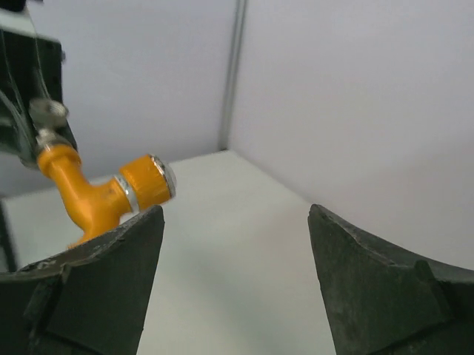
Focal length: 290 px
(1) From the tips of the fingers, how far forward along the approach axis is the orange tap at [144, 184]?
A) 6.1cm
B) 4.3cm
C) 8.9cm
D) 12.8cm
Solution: B
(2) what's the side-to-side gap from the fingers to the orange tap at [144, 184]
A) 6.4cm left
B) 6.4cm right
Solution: A
